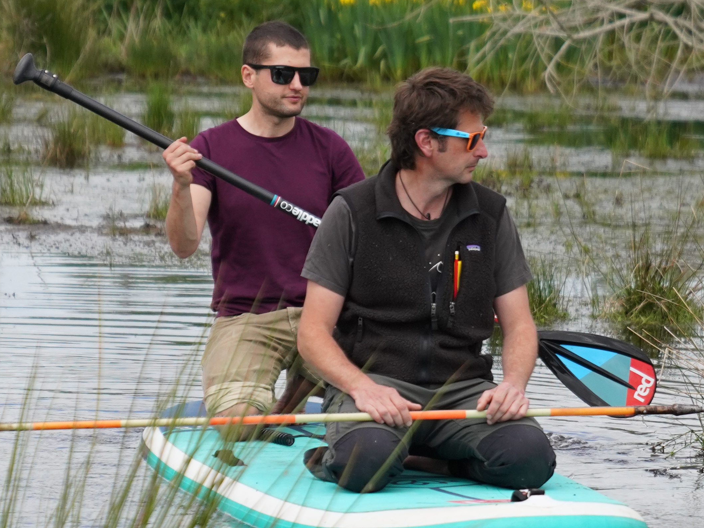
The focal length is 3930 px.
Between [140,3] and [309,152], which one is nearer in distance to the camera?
[309,152]

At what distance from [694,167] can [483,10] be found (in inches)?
501

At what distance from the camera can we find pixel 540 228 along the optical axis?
24888 mm

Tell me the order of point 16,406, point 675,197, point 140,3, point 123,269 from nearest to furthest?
point 16,406, point 123,269, point 675,197, point 140,3

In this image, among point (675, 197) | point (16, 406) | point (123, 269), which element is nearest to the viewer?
point (16, 406)

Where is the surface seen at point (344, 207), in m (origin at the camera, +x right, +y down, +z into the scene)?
(-0.02, -0.17, 11.63)

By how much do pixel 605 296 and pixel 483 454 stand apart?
847cm

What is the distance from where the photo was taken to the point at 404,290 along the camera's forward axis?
11.6m

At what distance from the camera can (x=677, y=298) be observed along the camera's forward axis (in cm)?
1707

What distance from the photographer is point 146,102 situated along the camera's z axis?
3366 cm

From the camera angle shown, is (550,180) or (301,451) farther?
(550,180)

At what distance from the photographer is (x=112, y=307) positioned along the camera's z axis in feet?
62.1

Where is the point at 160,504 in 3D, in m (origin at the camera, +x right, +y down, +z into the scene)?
(-0.58, 0.73, 11.84)

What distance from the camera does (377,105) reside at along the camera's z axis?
108ft

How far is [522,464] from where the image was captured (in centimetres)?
1137

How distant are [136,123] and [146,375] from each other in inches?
41.4

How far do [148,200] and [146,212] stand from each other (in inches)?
47.7

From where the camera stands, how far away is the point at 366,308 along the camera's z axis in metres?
11.7

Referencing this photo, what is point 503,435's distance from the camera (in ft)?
37.6

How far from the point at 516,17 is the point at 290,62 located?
72.6ft

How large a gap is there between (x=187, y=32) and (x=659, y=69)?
583cm

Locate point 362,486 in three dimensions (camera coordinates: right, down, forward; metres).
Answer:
(0.03, 0.66, 11.62)

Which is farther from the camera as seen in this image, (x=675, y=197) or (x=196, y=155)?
(x=675, y=197)
